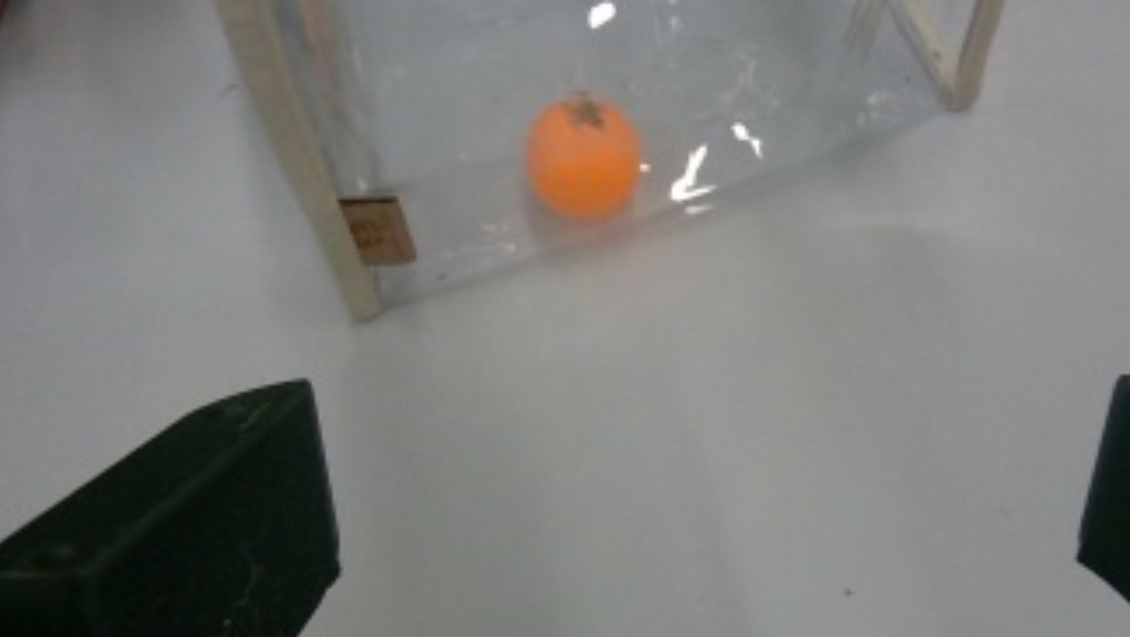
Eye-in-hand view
object width the orange ball	40 mm.
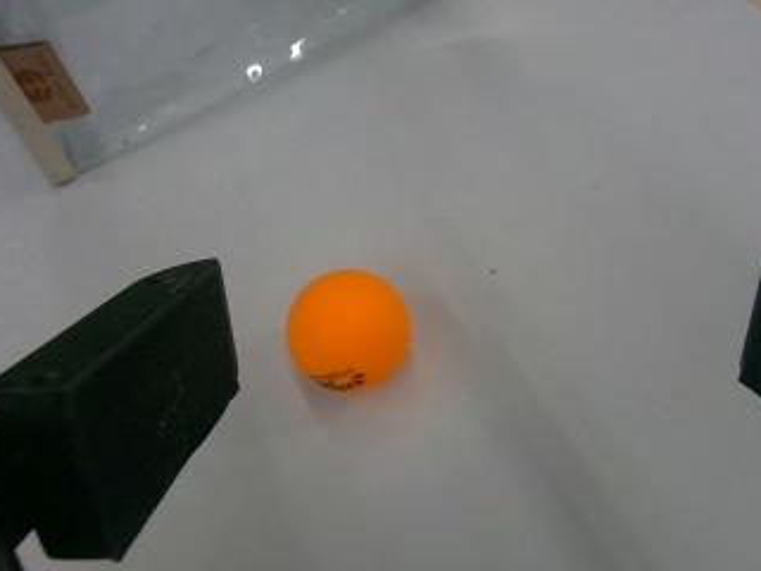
object width the ball	38 mm.
